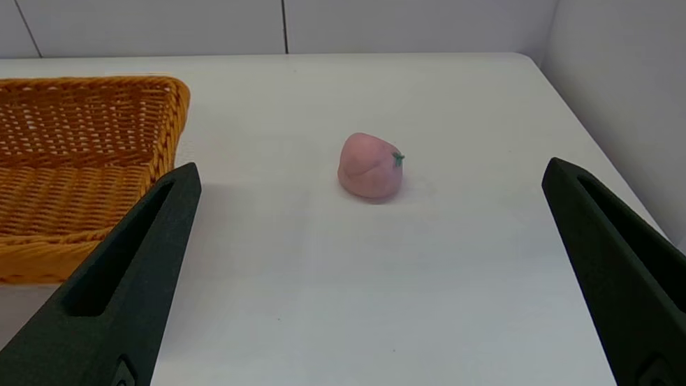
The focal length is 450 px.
The spot at pixel [421, 146] vs the spot at pixel [421, 224]: how much deeper into the scene is the first, in millimeters? 90
What depth does the camera see the spot at pixel [233, 57] at, in millimeters? 657
Quick one: depth of the spot at pixel [251, 309], in millimeters? 307
The spot at pixel [453, 108] or the spot at pixel [349, 344], farther from camera? spot at pixel [453, 108]
